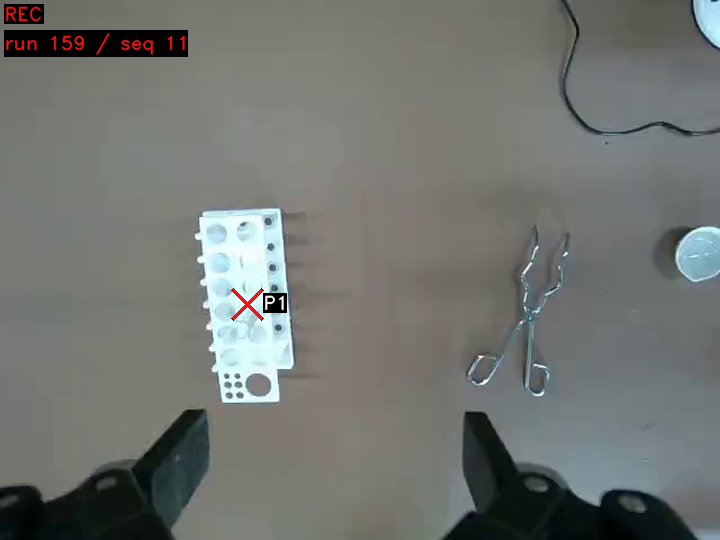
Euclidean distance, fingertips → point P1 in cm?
roughly 36.0 cm
